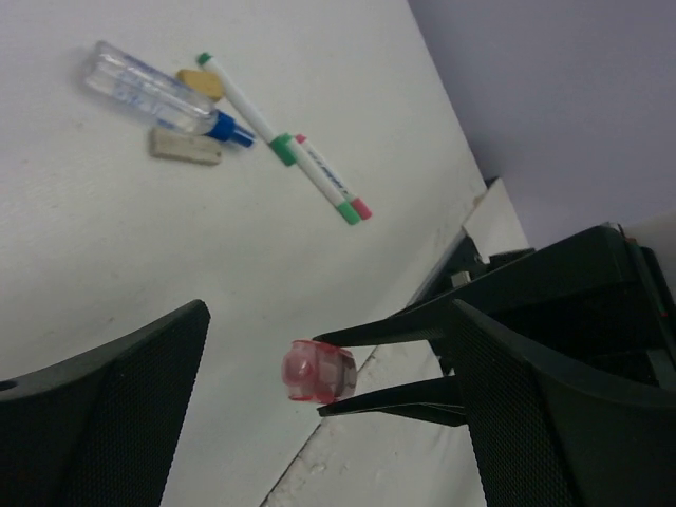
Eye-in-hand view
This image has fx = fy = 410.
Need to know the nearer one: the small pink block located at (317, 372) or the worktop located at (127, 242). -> the small pink block
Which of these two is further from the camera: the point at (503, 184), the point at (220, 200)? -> the point at (503, 184)
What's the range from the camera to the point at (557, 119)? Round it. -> 26 inches
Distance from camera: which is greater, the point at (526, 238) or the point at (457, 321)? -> the point at (526, 238)
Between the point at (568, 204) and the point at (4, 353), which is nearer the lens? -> the point at (4, 353)
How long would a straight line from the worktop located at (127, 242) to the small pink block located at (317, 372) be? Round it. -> 8 inches
